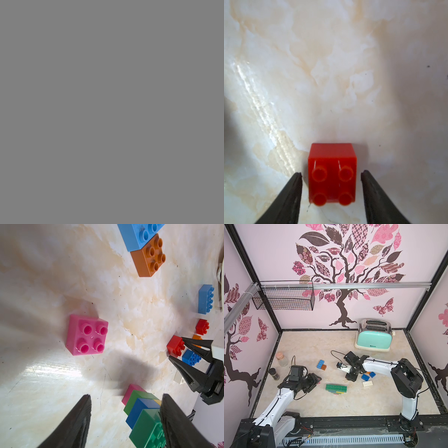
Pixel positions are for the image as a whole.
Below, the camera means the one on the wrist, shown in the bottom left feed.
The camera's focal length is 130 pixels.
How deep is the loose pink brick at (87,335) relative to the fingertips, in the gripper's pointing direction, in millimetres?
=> 32 millimetres.
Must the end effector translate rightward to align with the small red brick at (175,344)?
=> Yes.
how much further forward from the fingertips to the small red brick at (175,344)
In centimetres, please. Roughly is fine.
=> 16 centimetres.
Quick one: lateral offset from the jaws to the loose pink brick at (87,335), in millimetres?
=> 32 millimetres left.
